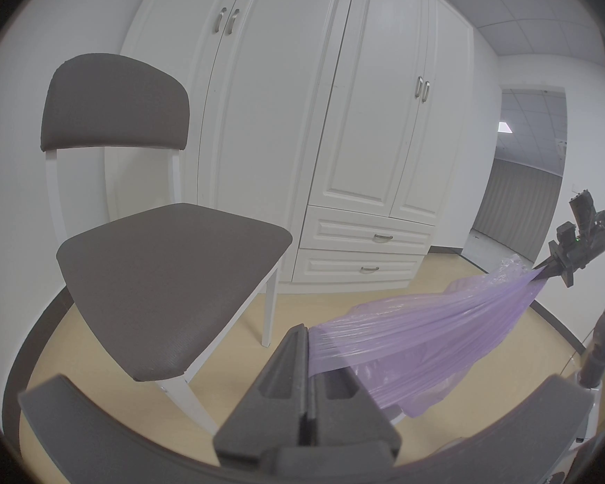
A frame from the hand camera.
* **the spot at [212, 123] depth (from camera):** 0.471 m.
* **d(the spot at [212, 123], the spot at [266, 170]):** 0.239 m.
* **farther target (the spot at [333, 121], the spot at [214, 266]):** The spot at [333, 121].
* **the spot at [400, 273] depth from viewpoint:** 0.982 m.
* **estimated depth of the spot at [350, 220]:** 0.738 m.
